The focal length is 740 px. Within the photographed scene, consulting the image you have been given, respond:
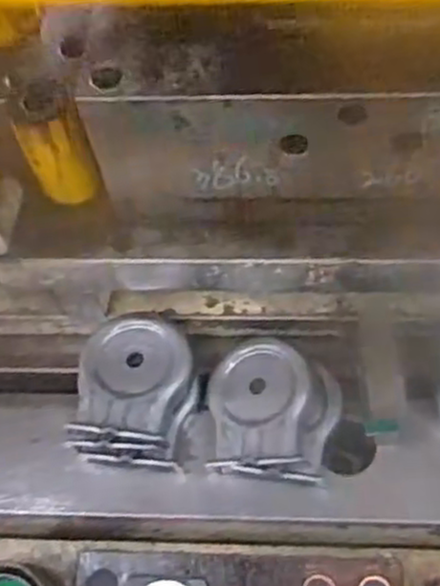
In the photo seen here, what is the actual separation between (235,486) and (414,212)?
0.928ft

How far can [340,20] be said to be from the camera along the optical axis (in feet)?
1.738

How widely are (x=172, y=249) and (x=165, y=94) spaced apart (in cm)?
14.5

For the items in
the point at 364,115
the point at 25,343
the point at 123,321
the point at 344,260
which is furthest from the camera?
the point at 25,343

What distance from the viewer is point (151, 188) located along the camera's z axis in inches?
23.95

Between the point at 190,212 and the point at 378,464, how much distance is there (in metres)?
0.273

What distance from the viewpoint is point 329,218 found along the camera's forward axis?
610 millimetres

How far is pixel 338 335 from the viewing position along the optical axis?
68.8cm

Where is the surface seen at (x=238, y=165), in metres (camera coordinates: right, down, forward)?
(0.015, -0.096, 0.575)

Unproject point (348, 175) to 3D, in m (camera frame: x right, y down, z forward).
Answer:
(0.101, -0.091, 0.577)

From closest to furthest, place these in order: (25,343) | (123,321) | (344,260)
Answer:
(344,260), (123,321), (25,343)

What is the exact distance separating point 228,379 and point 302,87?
265 mm

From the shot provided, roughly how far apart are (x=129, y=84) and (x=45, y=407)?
337mm

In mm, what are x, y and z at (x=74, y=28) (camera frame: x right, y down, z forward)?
(-123, -224, 656)

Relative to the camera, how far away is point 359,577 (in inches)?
25.19

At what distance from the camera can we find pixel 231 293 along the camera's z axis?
0.705 metres

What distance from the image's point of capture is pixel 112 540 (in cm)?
68.6

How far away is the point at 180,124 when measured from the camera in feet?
1.805

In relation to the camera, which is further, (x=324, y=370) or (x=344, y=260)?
(x=324, y=370)

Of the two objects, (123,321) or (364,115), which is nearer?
(364,115)

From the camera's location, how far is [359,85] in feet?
1.725

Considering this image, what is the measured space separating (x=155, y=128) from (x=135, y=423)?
9.58 inches

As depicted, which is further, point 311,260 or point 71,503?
point 71,503
